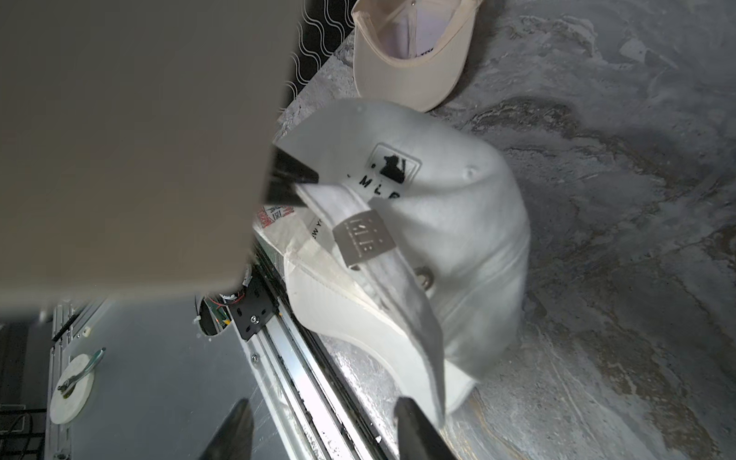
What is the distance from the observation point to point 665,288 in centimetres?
30.4

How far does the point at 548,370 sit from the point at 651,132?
0.25 m

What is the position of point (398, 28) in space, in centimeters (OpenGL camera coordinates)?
(5.1, 35.1, -60.1)

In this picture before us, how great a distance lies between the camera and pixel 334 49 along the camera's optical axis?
0.73 meters

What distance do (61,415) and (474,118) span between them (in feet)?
3.02

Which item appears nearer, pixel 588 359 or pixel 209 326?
pixel 588 359

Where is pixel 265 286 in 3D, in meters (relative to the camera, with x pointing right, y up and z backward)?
(-0.163, -0.083, -0.467)

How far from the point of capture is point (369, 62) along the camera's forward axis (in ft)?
1.81

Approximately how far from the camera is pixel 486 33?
51.5cm

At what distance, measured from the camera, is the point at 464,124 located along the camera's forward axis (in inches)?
18.14

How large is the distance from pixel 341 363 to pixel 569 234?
0.938 ft

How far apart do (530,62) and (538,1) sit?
11.2 centimetres

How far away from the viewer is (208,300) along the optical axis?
0.50m

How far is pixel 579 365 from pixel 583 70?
0.33 metres

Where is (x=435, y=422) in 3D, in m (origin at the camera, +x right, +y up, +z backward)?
(0.026, -0.072, -0.127)

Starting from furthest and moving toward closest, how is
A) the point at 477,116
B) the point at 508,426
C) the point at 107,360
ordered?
the point at 107,360 > the point at 477,116 > the point at 508,426

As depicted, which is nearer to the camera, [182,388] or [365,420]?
[365,420]

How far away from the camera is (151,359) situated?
1.692 ft

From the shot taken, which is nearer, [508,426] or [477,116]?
[508,426]

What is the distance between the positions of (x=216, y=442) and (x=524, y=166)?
0.41 m

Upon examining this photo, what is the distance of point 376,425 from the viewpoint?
1.118ft

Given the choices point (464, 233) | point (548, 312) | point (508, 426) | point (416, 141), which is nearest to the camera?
point (464, 233)

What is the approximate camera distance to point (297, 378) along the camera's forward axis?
396 mm
